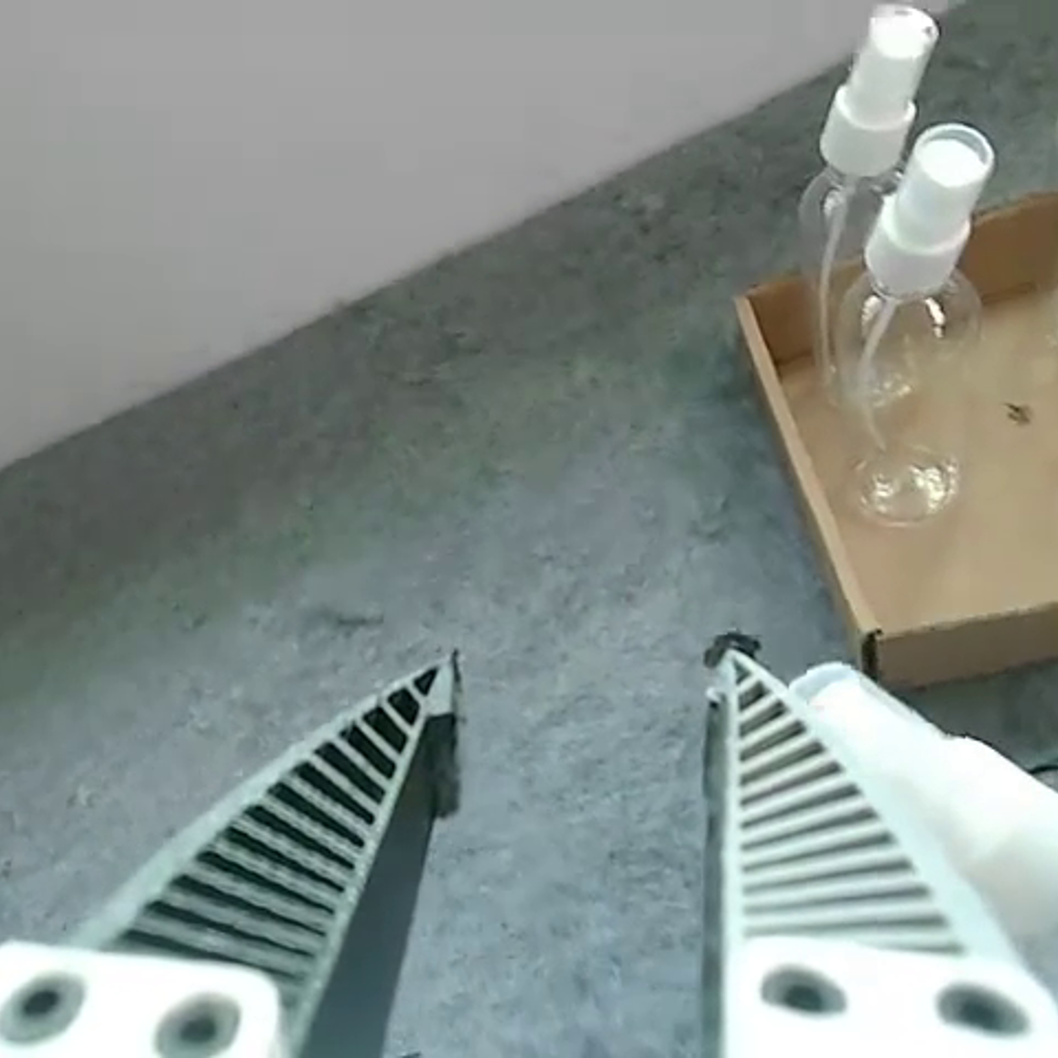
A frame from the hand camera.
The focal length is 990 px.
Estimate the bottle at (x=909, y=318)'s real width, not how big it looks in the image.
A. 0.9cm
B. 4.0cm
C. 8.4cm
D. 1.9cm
B. 4.0cm
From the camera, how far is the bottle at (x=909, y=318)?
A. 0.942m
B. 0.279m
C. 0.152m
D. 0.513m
B. 0.279m
